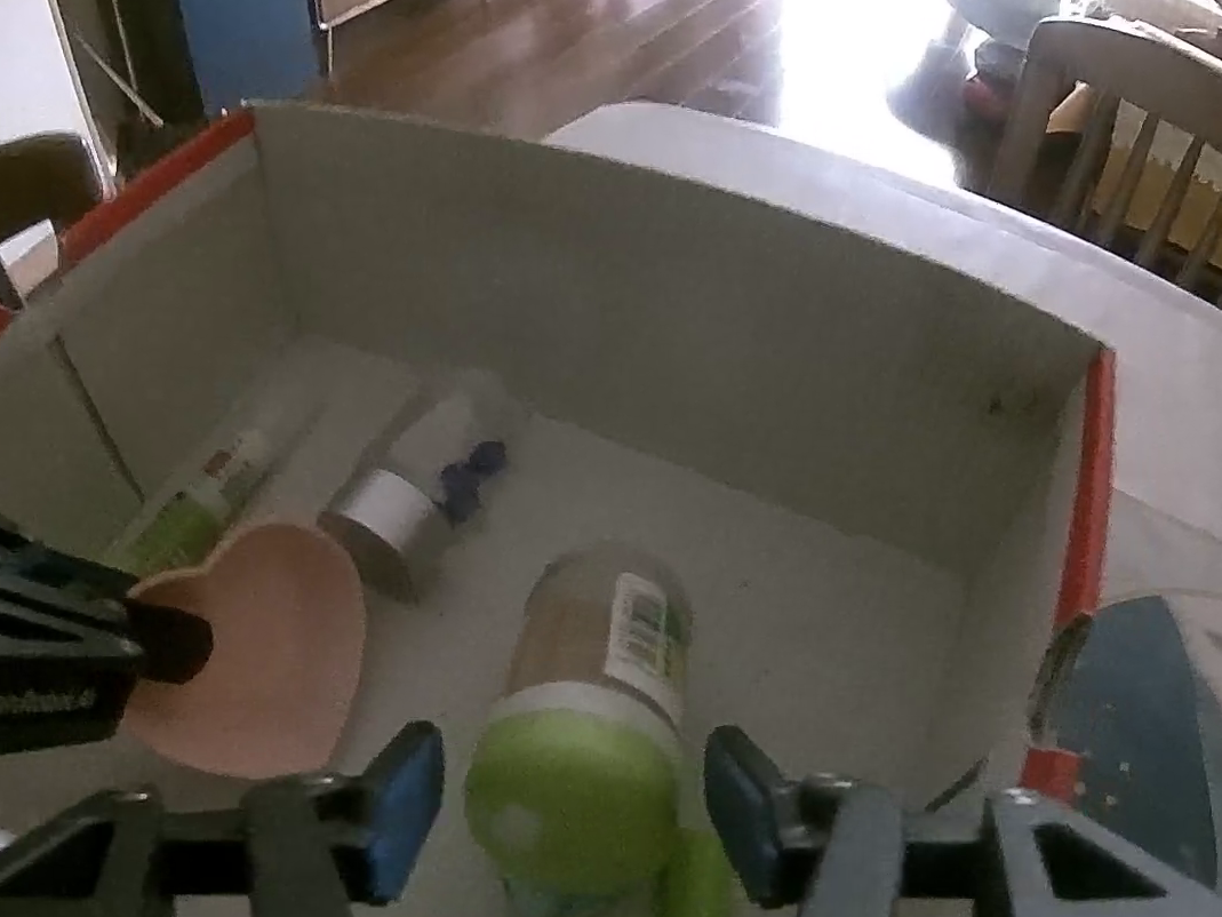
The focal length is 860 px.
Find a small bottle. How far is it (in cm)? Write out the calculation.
Position in the image: (580, 757)
Edges: (487, 725), (681, 742)
Span in pixels = √((681 - 487)² + (742 - 725)²) = 195 px
True span ≈ 4.0 cm
Distance from the camera = focal length · true span / span in pixels = 860 · 4.0 / 195 = 17.6 cm
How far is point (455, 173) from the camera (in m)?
0.240
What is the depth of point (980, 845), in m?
0.082
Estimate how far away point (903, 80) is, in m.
2.188
